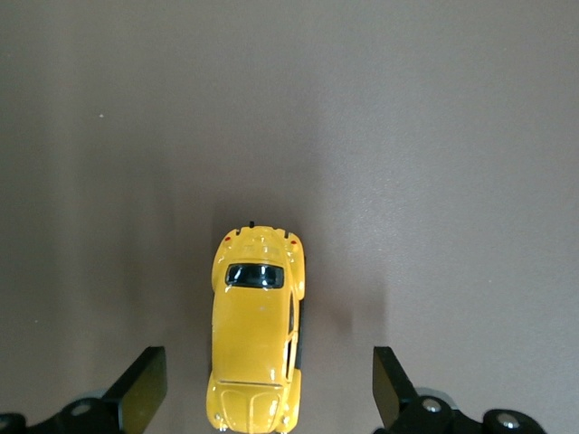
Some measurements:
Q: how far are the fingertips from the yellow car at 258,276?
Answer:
3.9 cm
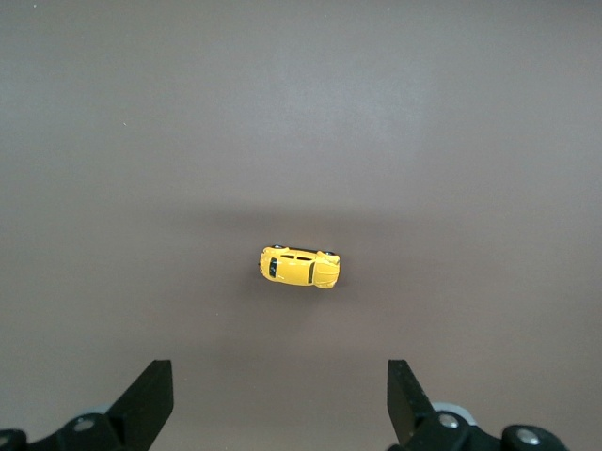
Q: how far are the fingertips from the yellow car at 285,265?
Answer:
29.9 cm
